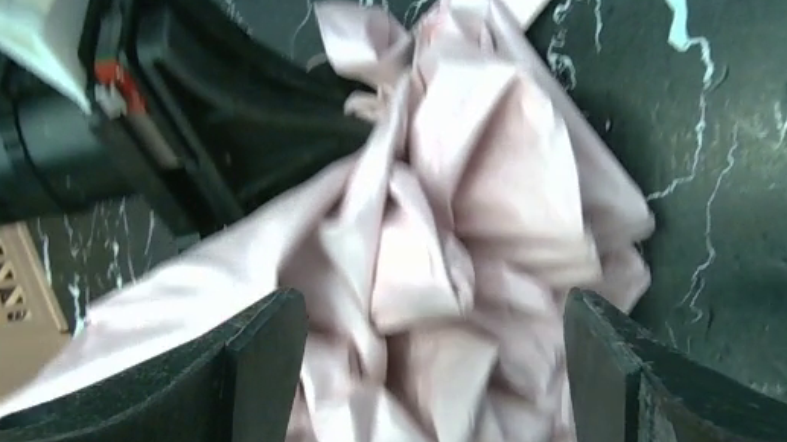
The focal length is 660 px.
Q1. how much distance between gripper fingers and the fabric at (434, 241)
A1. 5.2 centimeters

